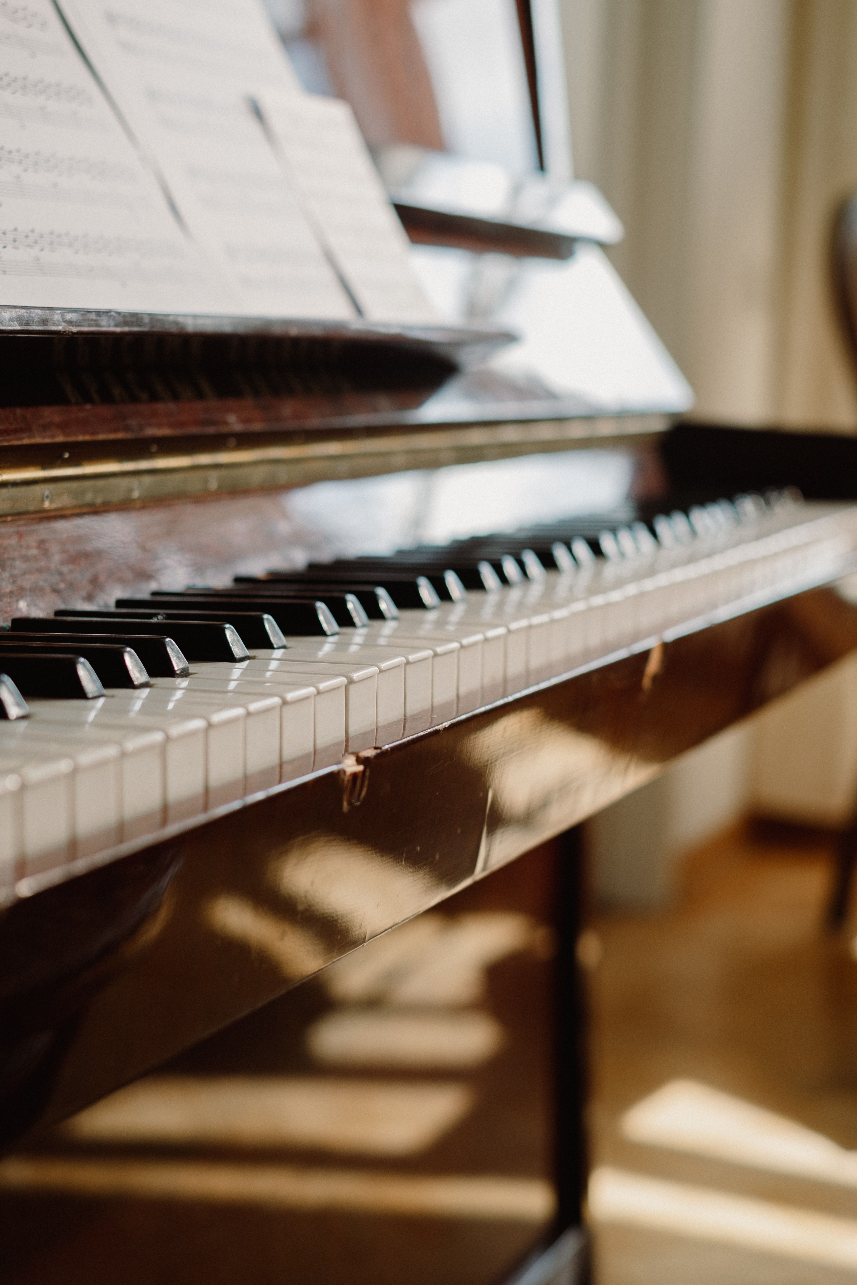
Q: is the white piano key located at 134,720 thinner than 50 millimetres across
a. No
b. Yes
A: b. Yes
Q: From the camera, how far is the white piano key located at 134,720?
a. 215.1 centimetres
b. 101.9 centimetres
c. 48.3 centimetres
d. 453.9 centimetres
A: c. 48.3 centimetres
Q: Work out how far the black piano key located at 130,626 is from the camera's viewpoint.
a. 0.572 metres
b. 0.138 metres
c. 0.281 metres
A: a. 0.572 metres
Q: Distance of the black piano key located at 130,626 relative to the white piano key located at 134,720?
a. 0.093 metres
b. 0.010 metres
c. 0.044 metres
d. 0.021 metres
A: a. 0.093 metres
